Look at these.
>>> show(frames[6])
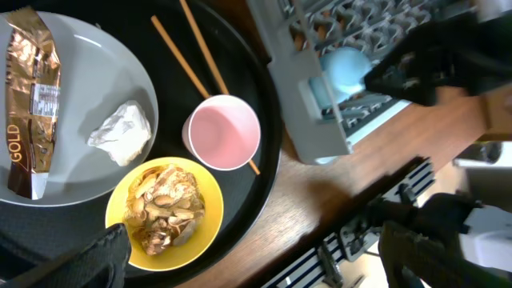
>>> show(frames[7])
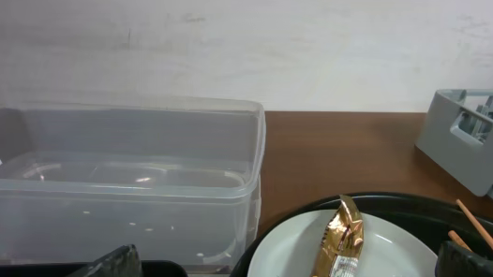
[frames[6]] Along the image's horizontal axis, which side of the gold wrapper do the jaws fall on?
right
